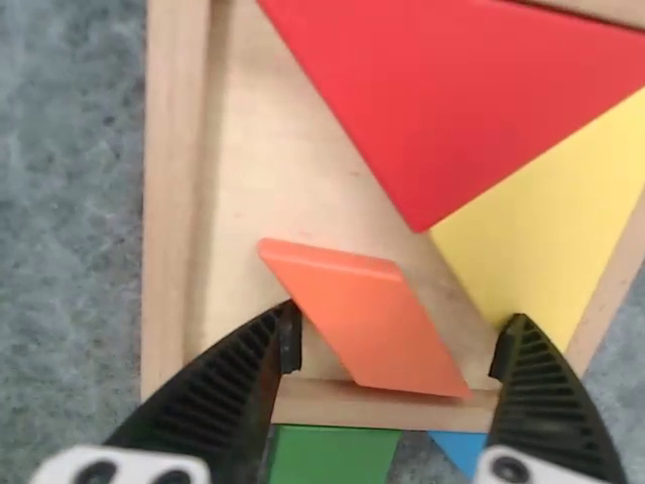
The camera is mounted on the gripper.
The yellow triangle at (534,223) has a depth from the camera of eleven centimetres.
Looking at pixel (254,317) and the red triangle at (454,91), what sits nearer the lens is the red triangle at (454,91).
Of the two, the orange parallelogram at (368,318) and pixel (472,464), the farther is pixel (472,464).
